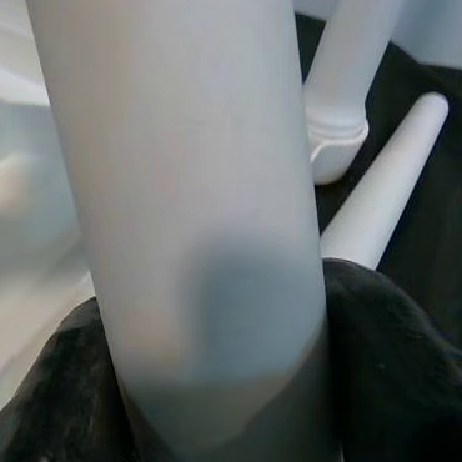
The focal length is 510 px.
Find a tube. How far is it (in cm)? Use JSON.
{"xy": [167, 41], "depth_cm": 5.9}
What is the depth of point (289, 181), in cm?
6.7
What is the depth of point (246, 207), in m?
0.064
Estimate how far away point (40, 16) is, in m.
0.063
